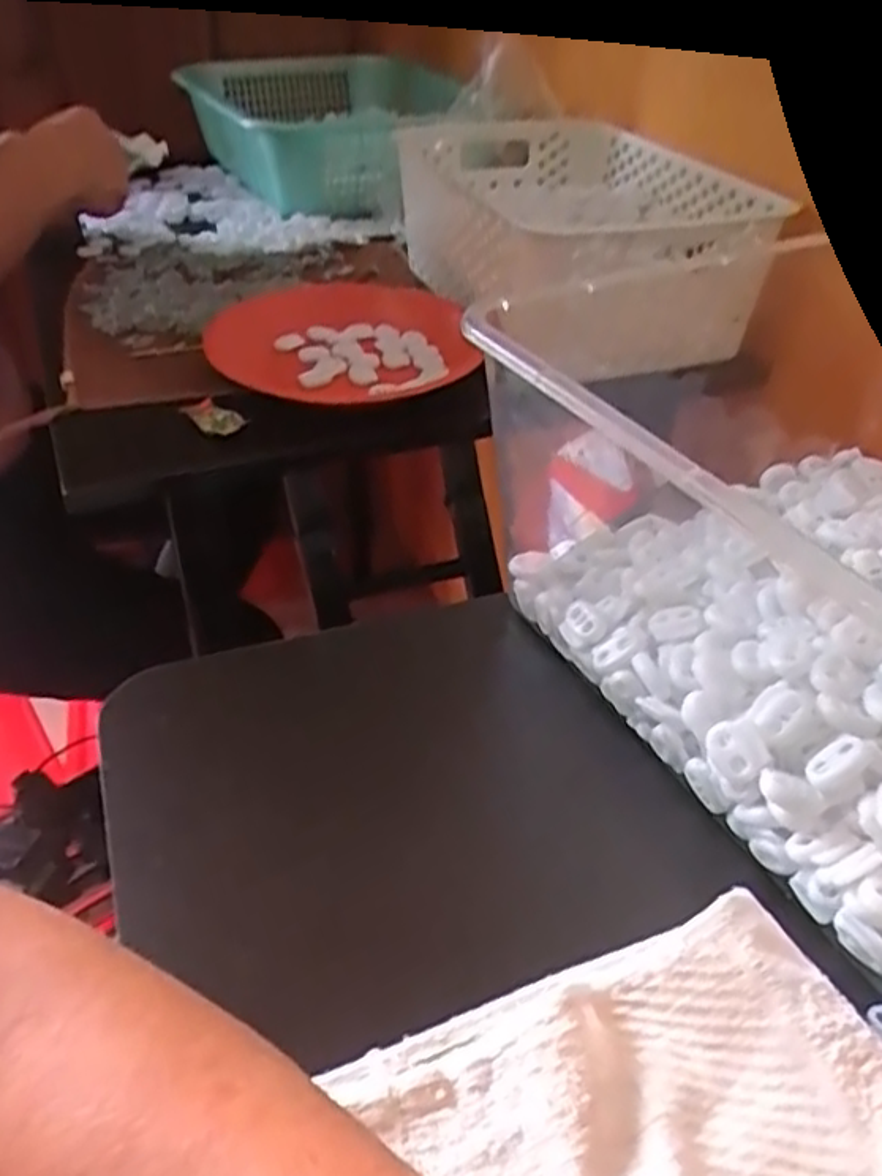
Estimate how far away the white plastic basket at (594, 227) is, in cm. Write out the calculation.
Edge pixels: (397, 139), (759, 295)
True size ~ 32.3 cm
Size in the image = sqrt((759 - 397)**2 + (295 - 139)**2) = 394 px
Focal length ~ 900 px
Depth = focal length * true size / size in the image = 900 * 32.3 / 394 = 73.8 cm
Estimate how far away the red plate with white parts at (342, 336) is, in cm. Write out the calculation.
Edge pixels: (204, 355), (462, 330)
True size ~ 18.7 cm
Size in the image = sqrt((462 - 204)**2 + (355 - 330)**2) = 259 px
Depth = focal length * true size / size in the image = 900 * 18.7 / 259 = 65.0 cm
